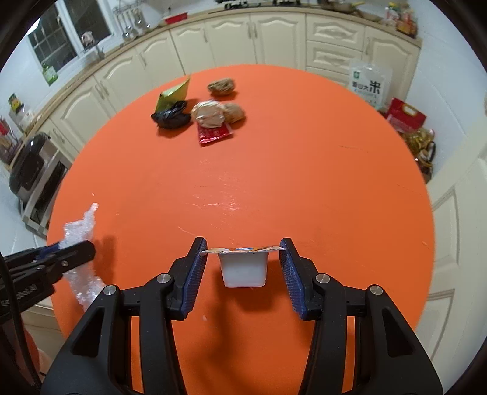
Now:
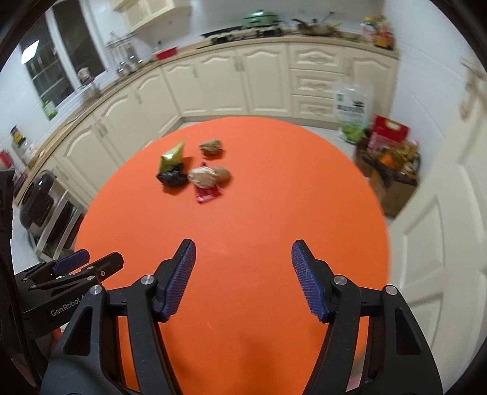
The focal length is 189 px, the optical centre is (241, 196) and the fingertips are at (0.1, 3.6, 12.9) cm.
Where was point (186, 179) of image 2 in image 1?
[188, 118]
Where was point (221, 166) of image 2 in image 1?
[233, 103]
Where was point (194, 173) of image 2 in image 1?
[198, 106]
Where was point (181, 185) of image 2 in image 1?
[181, 126]
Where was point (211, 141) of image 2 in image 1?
[222, 80]
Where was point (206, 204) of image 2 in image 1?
[211, 146]
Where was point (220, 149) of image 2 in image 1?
[233, 90]
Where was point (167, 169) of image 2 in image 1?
[166, 108]
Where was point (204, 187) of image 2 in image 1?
[210, 126]
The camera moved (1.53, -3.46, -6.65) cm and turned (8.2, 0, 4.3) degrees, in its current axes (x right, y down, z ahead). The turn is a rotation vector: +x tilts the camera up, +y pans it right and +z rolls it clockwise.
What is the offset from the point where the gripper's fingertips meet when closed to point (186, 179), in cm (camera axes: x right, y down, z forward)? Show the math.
In image 1: (188, 118)
Lens distortion: too large to triangulate
Depth ≈ 30.6 cm
Right of the camera ≈ -9.3 cm
Down from the camera ≈ -2.9 cm
From the fingertips = (right, down, depth) − fingertips = (-9.3, -2.9, 30.6) − (0.1, 3.6, 12.9) = (-9.4, -6.5, 17.7) cm
Is that point where the fingertips would close? no
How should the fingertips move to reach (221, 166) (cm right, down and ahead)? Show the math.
In image 1: (233, 103)
Lens distortion: too large to triangulate
Depth ≈ 28.8 cm
Right of the camera = (x − centre x) × depth ÷ focal length = (221 − 241) × 28.8 ÷ 189 = -3.0 cm
Down from the camera = (y − centre y) × depth ÷ focal length = (166 − 196) × 28.8 ÷ 189 = -4.6 cm
From the fingertips = (right, down, depth) − fingertips = (-3.0, -4.6, 28.8) − (0.1, 3.6, 12.9) = (-3.1, -8.2, 15.9) cm
Is that point where the fingertips would close? no
